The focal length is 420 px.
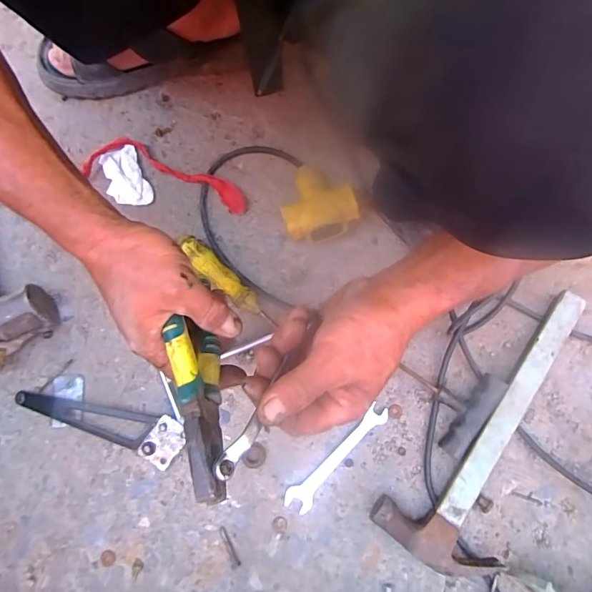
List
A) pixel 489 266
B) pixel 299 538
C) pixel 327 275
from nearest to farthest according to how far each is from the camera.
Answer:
1. pixel 489 266
2. pixel 299 538
3. pixel 327 275

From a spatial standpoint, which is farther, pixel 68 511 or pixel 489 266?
pixel 68 511

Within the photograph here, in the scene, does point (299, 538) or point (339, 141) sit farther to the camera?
point (339, 141)

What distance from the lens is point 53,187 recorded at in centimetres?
28.1

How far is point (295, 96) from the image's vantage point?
0.552 meters

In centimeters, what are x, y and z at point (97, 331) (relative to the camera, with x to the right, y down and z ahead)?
(-22.5, 4.0, 48.1)

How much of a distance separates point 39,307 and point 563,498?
1.932ft

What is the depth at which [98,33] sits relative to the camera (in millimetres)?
441

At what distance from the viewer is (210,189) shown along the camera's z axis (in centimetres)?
51.7

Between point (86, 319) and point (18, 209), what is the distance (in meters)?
0.232

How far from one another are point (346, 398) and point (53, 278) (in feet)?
1.284

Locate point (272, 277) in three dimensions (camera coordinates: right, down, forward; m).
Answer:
(-0.028, -0.021, 0.500)

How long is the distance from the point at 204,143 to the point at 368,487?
1.468ft

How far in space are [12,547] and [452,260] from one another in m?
0.512

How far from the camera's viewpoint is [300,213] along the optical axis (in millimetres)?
472

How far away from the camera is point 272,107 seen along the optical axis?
55.2 centimetres

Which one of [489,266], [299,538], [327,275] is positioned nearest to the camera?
[489,266]

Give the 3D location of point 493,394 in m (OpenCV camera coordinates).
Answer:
(0.211, 0.105, 0.454)

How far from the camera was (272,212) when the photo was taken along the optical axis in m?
0.518

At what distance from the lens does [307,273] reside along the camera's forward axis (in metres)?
0.504

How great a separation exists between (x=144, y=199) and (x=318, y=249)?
0.219m

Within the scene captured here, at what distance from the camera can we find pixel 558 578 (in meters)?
0.436
